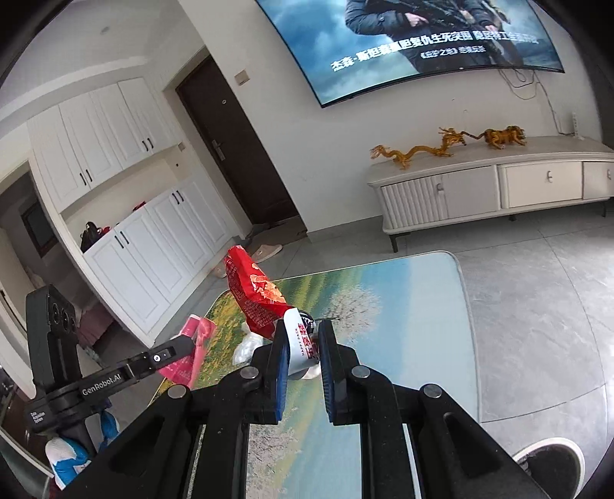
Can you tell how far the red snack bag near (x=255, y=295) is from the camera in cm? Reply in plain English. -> I'd estimate 14 centimetres.
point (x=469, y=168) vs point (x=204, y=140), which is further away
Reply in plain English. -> Point (x=204, y=140) is the farther one.
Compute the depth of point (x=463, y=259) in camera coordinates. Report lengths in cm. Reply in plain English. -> The depth is 91 centimetres.
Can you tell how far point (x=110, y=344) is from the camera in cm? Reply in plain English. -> The camera is 210 centimetres from point (x=110, y=344).
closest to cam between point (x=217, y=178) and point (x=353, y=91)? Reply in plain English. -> The nearer one is point (x=353, y=91).
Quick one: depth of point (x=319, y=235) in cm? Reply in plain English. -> About 167 centimetres.
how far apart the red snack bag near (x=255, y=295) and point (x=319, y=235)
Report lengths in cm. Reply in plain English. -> Roughly 155 centimetres.
